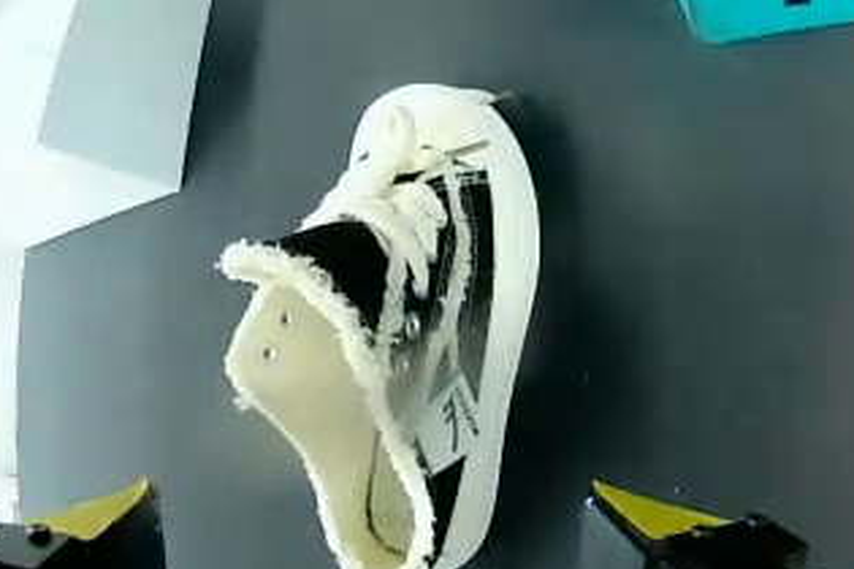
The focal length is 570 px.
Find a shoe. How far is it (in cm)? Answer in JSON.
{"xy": [380, 334], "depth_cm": 20.5}
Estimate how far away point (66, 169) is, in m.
0.403
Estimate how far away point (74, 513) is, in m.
0.088
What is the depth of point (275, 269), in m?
0.199
